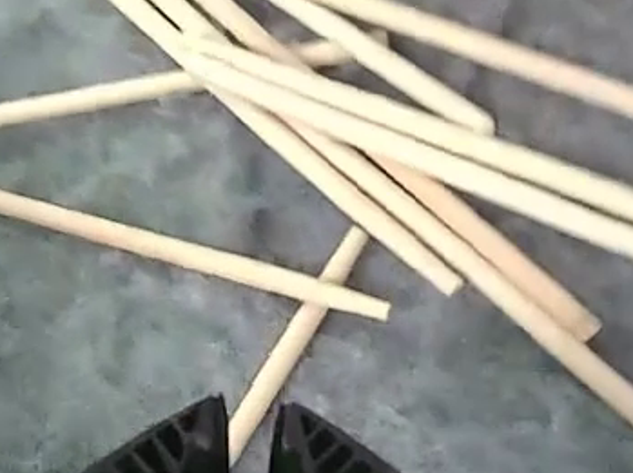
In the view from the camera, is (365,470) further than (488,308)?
No

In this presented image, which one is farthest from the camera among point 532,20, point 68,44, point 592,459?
point 68,44

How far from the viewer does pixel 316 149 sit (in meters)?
0.18

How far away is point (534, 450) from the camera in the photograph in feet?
0.52

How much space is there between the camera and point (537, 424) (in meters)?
0.16

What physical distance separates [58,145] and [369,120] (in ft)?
0.26

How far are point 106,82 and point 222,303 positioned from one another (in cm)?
6.4

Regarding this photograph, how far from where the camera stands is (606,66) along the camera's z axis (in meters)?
0.17

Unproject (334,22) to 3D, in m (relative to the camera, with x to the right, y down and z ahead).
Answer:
(0.004, -0.047, 0.184)

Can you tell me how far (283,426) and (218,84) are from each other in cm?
9.1

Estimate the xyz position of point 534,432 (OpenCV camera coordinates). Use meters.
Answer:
(0.042, 0.038, 0.159)

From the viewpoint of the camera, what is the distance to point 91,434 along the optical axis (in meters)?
0.18

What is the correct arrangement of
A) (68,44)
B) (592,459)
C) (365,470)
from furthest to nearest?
(68,44)
(592,459)
(365,470)

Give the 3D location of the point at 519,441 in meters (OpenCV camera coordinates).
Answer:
(0.040, 0.040, 0.159)

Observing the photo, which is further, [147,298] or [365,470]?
[147,298]

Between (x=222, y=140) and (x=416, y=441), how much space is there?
80 millimetres

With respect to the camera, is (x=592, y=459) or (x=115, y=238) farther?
(x=115, y=238)

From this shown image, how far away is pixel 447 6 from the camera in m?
0.18

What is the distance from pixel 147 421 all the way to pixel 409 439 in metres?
0.06

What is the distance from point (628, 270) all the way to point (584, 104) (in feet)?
0.12

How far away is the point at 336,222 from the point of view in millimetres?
178

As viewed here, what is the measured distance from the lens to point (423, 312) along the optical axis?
169mm

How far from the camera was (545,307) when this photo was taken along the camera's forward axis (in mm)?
161
